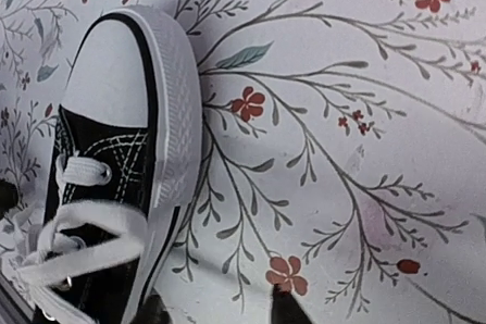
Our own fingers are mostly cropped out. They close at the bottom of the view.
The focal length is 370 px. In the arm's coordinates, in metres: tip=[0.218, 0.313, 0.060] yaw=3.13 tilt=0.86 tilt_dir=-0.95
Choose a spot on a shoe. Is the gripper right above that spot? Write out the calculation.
Shoe: at (129, 125)
Spot straight below the gripper: (294, 273)
Error right in the picture: about -0.049 m
Error up in the picture: about 0.059 m
Picture right, in the arm's axes = (cos(yaw), sin(yaw)) = (cos(3.13), sin(3.13)) = (-1.000, 0.012)
Picture up, in the arm's axes = (-sin(yaw), cos(yaw)) = (-0.012, -1.000)
Move = error right * picture right + error up * picture up = -0.049 * (-1.000, 0.012) + 0.059 * (-0.012, -1.000) = (0.048, -0.060) m
Target = tip + move = (0.218, 0.313) + (0.048, -0.060) = (0.266, 0.253) m
Distance to move = sqrt(0.048^2 + (-0.060)^2) = 0.077 m
Lined up (within 0.02 m)? 0.077 >= 0.02, so no
